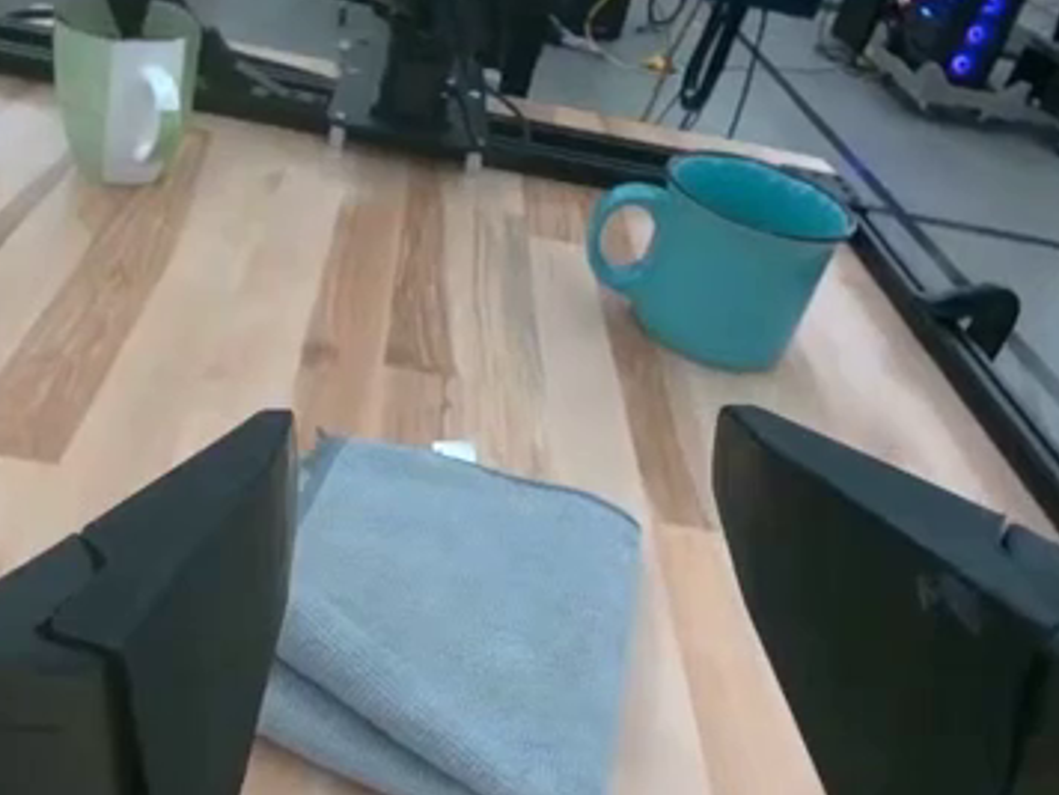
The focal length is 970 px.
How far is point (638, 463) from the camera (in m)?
0.484
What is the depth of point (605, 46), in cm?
405.4
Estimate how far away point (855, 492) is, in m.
0.081
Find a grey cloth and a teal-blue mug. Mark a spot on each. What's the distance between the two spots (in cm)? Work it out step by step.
Grey cloth: at (465, 567), depth ≈ 38.0 cm
Teal-blue mug: at (703, 254), depth ≈ 54.7 cm
Gap in the image plane ≈ 19.1 cm
Depth gap = 54.7 − 38.0 = 16.7 cm
Total distance = √(gap in the image plane² + depth gap²) = √(19.1² + 16.7²) = 25.4 cm
